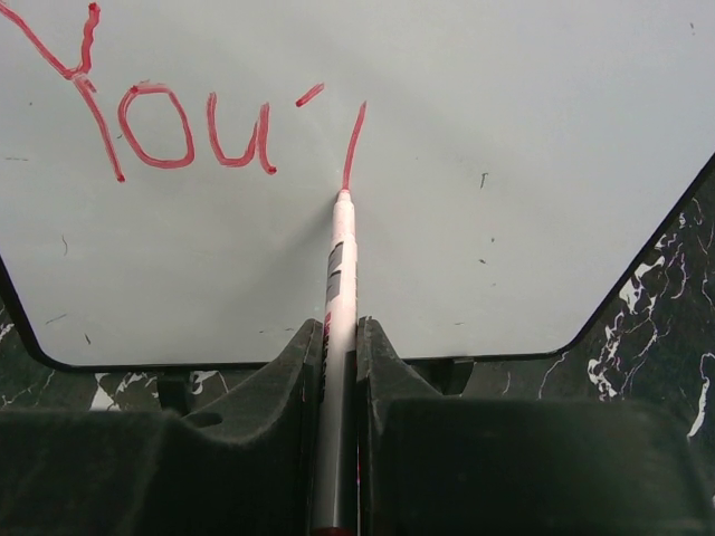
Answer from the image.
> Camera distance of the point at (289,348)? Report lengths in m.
0.118 m
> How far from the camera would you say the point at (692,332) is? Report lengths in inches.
14.6 in
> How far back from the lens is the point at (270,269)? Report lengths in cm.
21.5 cm
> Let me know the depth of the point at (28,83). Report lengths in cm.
14.6 cm
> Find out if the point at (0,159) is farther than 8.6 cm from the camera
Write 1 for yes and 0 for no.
1
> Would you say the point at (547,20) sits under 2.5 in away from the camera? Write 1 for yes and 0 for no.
0
